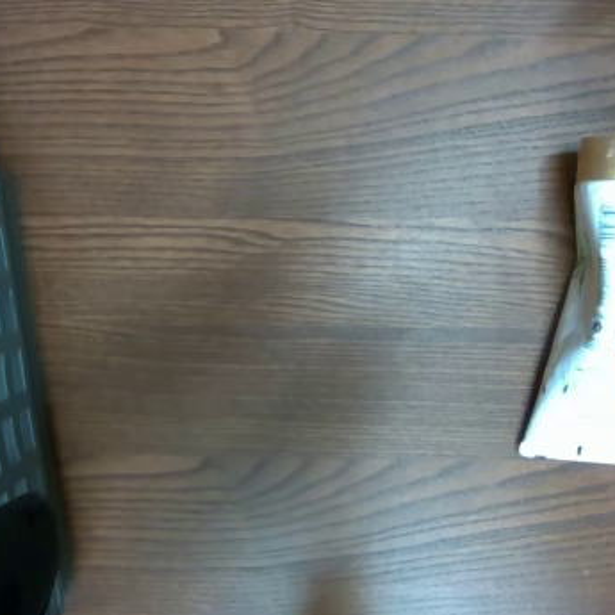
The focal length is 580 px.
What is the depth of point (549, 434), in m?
0.38
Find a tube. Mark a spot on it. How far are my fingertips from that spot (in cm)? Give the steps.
Where the fingertips would meet: pixel (346, 527), depth ≈ 9.5 cm
Tube: pixel (582, 425), depth ≈ 37.4 cm
Forward = object depth - fingertip depth = 37.4 - 9.5 = 27.9 cm
Right of the fingertips ≈ 15.0 cm
Down from the fingertips ≈ 3.3 cm
Total distance = √(forward² + right² + down²) = √(27.9² + 15.0² + 3.3²) = 31.8 cm
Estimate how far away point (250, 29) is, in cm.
37.8
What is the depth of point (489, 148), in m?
0.39
